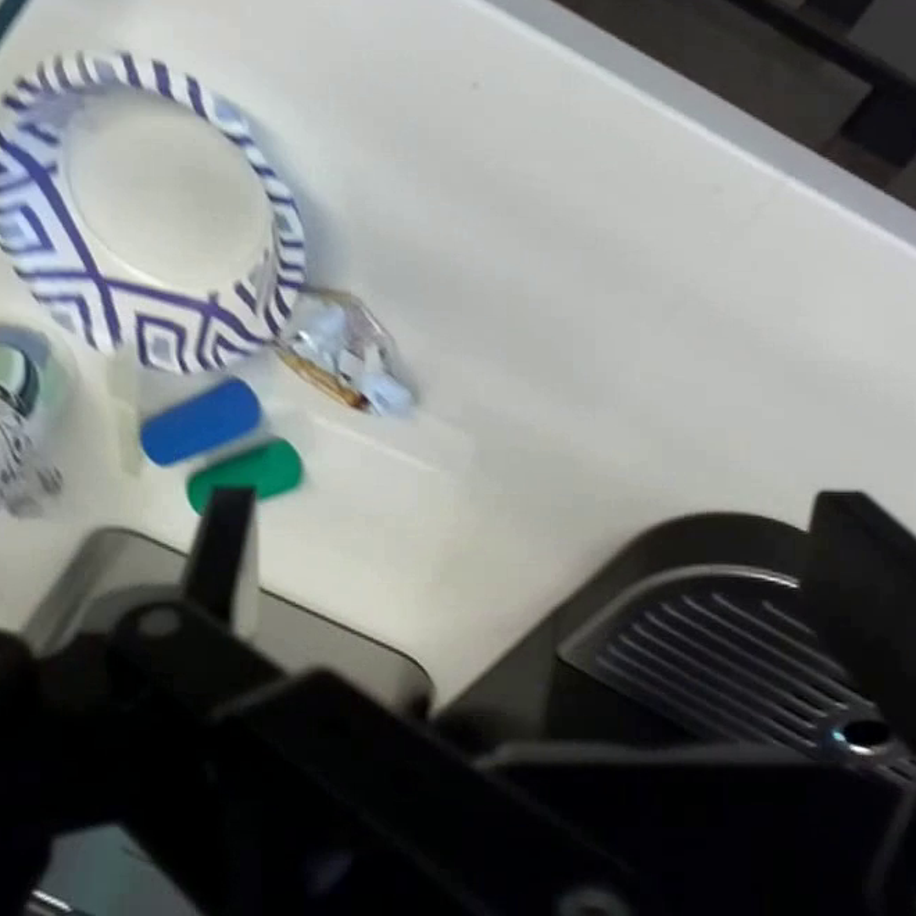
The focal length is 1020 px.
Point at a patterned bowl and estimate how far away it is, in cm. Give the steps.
Pixel: (140, 206)
Endpoints: (47, 61), (235, 361)
Size in the image = √((235 − 47)² + (361 − 61)²) = 354 px
Actual size ≈ 14.4 cm
Depth = focal length × actual size / size in the image = 1020 × 14.4 / 354 = 41.5 cm
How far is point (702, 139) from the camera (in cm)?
36.9
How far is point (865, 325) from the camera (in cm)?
39.7
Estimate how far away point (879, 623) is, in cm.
13.7
